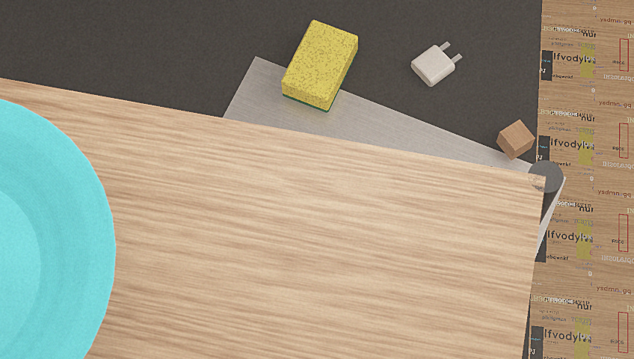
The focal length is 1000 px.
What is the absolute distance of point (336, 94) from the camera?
3.986 ft

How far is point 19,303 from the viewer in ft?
1.685

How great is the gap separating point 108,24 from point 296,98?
0.266 metres

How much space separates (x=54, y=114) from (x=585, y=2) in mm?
1938

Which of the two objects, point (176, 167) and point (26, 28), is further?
point (26, 28)

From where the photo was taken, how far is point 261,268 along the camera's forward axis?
522 mm

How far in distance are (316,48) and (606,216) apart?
1112 millimetres

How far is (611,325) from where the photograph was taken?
2014 mm

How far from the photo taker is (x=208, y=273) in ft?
1.711

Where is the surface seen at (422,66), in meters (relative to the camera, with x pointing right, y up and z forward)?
(0.128, 0.137, 1.215)

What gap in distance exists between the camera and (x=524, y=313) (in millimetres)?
510

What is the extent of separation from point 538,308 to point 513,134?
3.115ft

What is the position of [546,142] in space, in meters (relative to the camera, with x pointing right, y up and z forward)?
(0.498, 0.080, 2.170)

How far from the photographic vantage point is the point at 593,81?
87.54 inches

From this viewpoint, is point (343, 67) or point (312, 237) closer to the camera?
point (312, 237)

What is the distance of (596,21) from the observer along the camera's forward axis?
2281 mm

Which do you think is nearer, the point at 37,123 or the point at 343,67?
the point at 37,123
